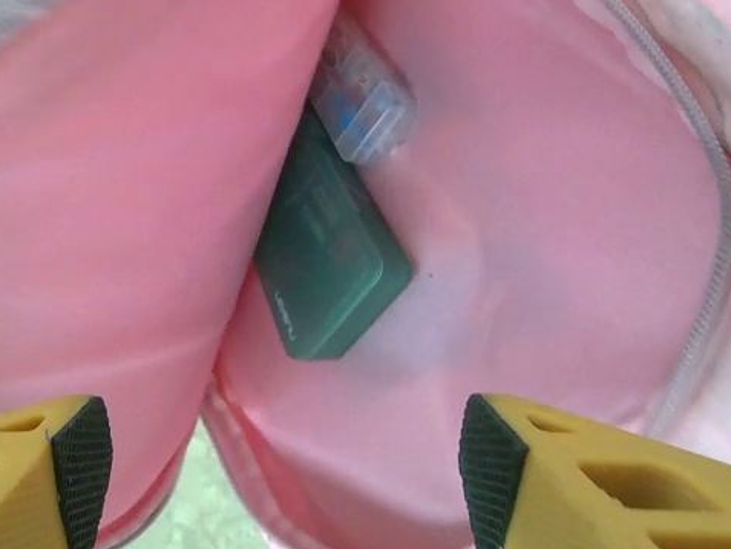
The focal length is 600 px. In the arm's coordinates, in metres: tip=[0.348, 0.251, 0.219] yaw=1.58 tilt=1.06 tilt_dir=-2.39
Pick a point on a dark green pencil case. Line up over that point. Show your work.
Dark green pencil case: pixel (331, 239)
Spot straight below the gripper: (655, 391)
Gap right in the picture ~ -0.108 m
Gap up in the picture ~ 0.061 m
Picture right, in the arm's axes = (cos(yaw), sin(yaw)) = (cos(1.58), sin(1.58)) = (-0.009, 1.000)
Picture up, in the arm's axes = (-sin(yaw), cos(yaw)) = (-1.000, -0.009)
Move = gap right * picture right + gap up * picture up = -0.108 * (-0.009, 1.000) + 0.061 * (-1.000, -0.009) = (-0.060, -0.109) m
Target = tip + move = (0.348, 0.251) + (-0.060, -0.109) = (0.288, 0.142) m
Length of the move = sqrt((-0.060)**2 + (-0.109)**2) = 0.124 m
Lined up already (within 0.02 m)? 0.124 >= 0.02, so no
